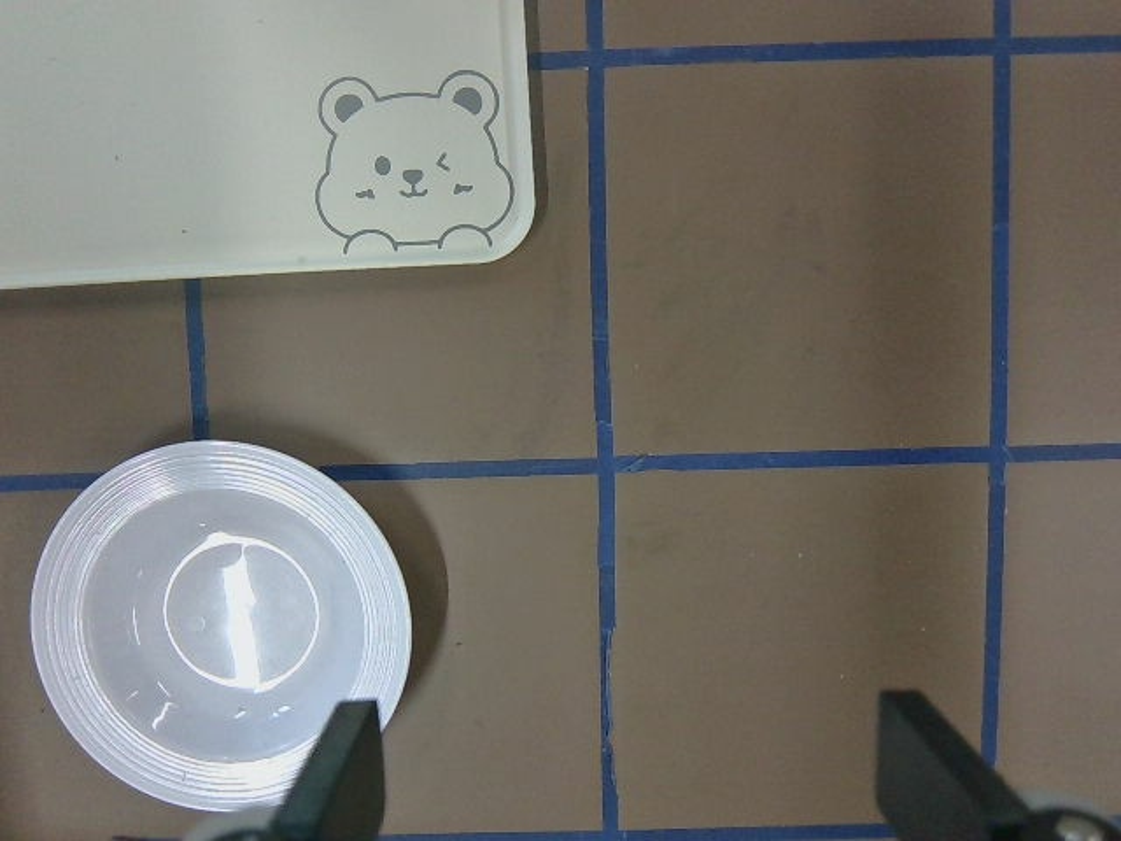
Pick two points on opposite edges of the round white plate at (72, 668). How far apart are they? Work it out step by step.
Actual span ≈ 22.4 cm
Edges: (65, 728), (365, 512)
Span in the image = √((365 − 65)² + (728 − 512)²) = 370 px
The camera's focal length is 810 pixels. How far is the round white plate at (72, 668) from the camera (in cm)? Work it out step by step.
Depth = focal length × actual span / span in the image = 810 × 22.4 / 370 = 49.0 cm
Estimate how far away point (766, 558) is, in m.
0.502
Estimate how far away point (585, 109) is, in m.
0.477
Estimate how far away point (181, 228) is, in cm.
48.4
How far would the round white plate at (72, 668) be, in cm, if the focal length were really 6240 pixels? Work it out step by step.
Depth = focal length × actual span / span in the image = 6240 × 22.4 / 370 = 377.8 cm
